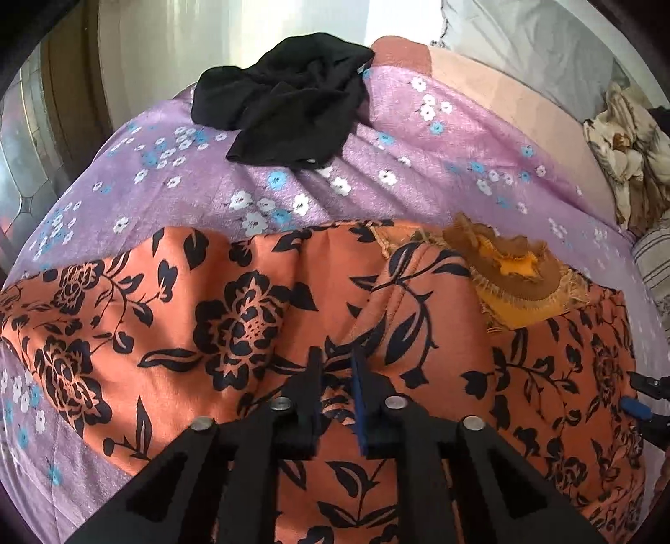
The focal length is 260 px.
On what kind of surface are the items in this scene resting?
The items are resting on a purple fabric with a pattern of small white and blue flowers.

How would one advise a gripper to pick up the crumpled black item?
Pinch a raised fold and lift gently.

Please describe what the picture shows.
The picture shows an orange garment or fabric with a black floral print and a crumpled black cloth lying on purple flowered fabric, with dark gripper jaws in the foreground and other fabrics behind.

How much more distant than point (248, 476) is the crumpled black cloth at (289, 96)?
19.8cm

